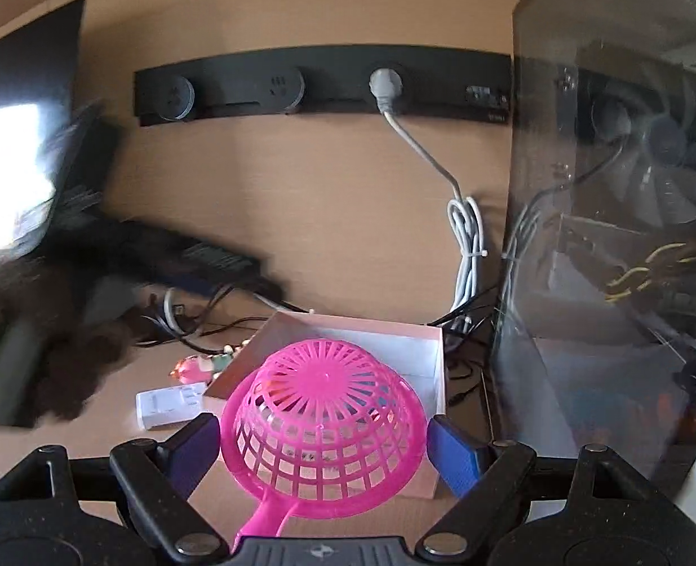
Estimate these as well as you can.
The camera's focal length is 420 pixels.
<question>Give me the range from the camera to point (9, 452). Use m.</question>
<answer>0.311 m.</answer>
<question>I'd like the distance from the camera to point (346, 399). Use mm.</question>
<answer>128 mm.</answer>
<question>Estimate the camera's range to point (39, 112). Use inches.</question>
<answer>17.3 in.</answer>
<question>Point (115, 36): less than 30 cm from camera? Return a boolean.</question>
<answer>False</answer>
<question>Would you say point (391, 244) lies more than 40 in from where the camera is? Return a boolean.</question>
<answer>False</answer>
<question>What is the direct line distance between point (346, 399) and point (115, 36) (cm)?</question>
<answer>66.4 cm.</answer>
